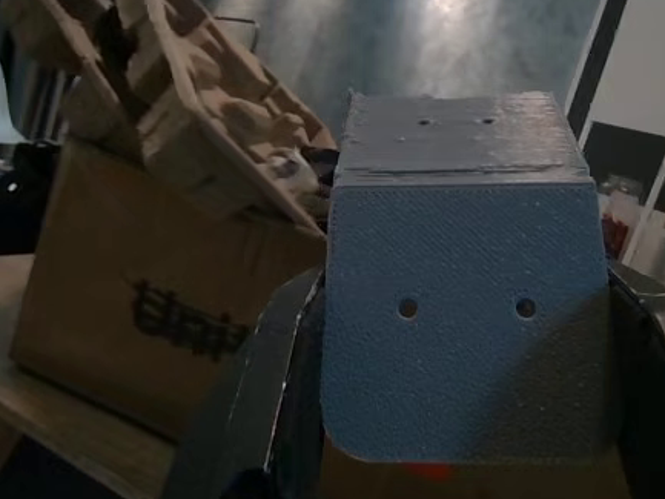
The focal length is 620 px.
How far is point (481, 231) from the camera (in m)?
0.098
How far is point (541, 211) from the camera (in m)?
0.098
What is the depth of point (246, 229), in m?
0.439
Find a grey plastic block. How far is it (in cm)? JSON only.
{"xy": [470, 346], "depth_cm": 9.5}
